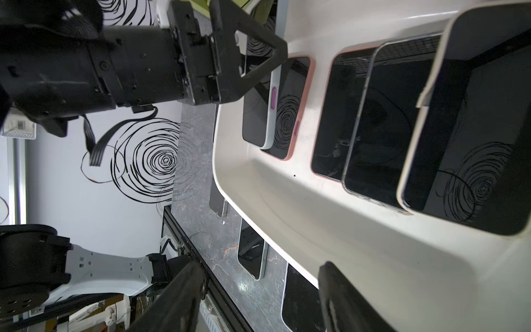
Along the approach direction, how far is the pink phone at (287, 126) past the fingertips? 21.9 cm
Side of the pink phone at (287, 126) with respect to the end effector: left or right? Right
